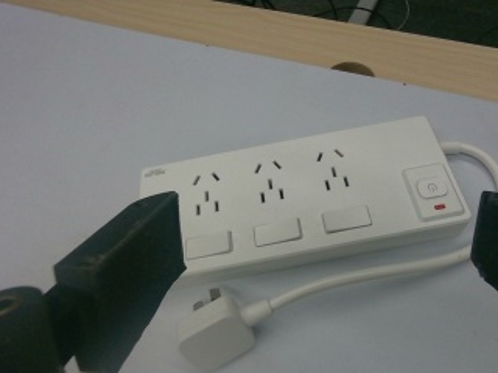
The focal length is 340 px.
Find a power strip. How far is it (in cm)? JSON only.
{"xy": [343, 193], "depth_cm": 22.2}
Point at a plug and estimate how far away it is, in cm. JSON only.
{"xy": [217, 334], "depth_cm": 18.2}
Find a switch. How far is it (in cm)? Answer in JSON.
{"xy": [277, 232], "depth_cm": 21.2}
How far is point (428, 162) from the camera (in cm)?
22.6
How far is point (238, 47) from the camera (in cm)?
37.2
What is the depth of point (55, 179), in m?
0.280
